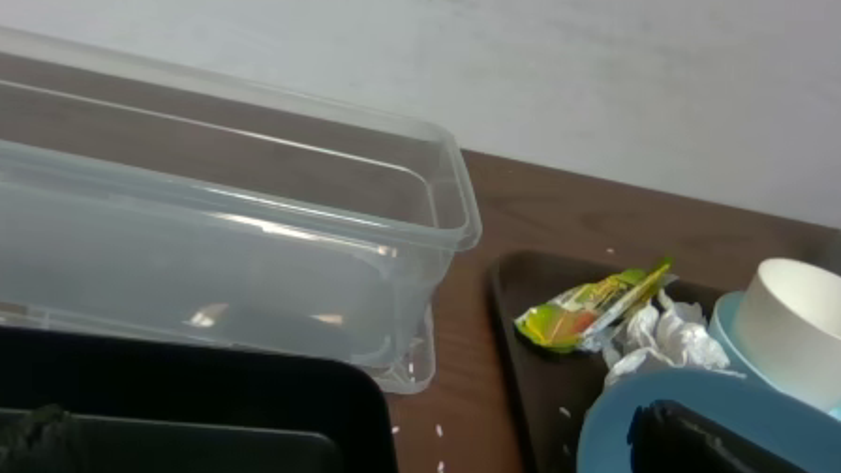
* **Euclidean distance to the cup @ column 823, row 335 from fingertips (centimeters):** 31.8
* **planar gripper move to the black tray @ column 243, row 464 (centimeters; use signs: + is left and down):** [+4.8, +14.2]
* **estimated depth of the small yellow-green snack wrapper @ column 584, row 310 (centimeters):** 39.0
